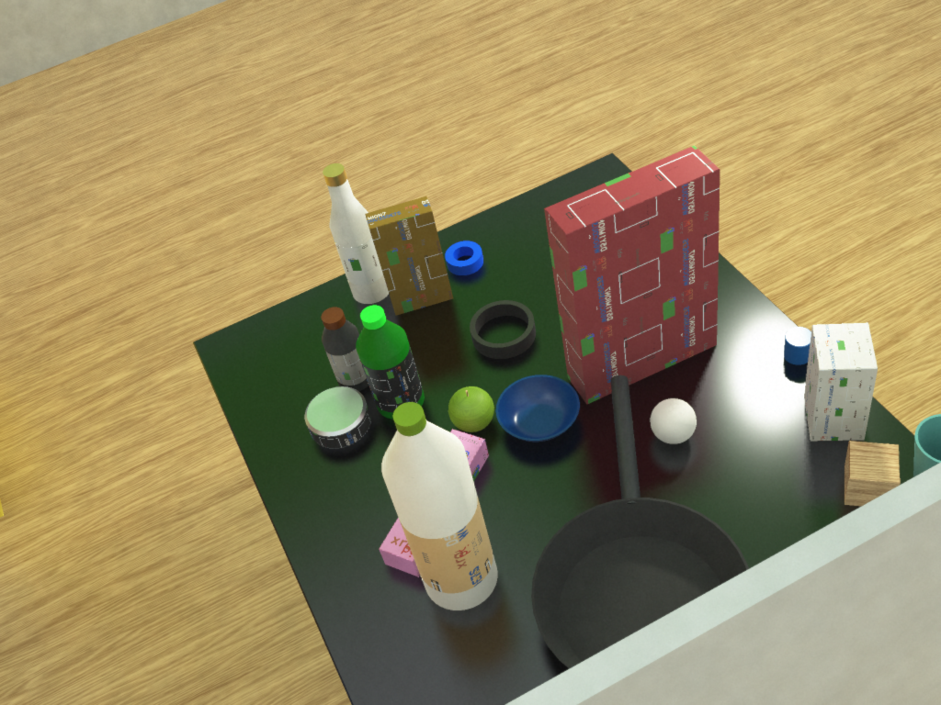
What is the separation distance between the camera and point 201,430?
7.576ft

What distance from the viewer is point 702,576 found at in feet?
3.93

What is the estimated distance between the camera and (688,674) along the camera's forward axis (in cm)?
62.2

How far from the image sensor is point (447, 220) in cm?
264.7

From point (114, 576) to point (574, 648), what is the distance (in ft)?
4.06

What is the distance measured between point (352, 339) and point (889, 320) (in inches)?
51.30

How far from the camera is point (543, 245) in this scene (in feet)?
5.30

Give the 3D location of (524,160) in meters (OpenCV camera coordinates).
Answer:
(0.140, -0.502, 2.761)

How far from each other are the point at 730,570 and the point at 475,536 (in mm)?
289

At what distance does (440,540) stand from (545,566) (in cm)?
15.4

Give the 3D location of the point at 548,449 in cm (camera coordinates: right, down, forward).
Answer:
(10.0, 12.4, 135.8)

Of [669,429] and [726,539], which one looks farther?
[669,429]

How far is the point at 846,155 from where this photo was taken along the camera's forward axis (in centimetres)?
257.3

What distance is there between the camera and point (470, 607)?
122.2cm

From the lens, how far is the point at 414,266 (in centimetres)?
150.7

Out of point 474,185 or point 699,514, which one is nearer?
point 699,514

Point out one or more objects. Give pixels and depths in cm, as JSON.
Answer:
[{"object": "pan", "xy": [625, 560], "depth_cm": 122.9}]

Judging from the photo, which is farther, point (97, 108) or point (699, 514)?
point (97, 108)
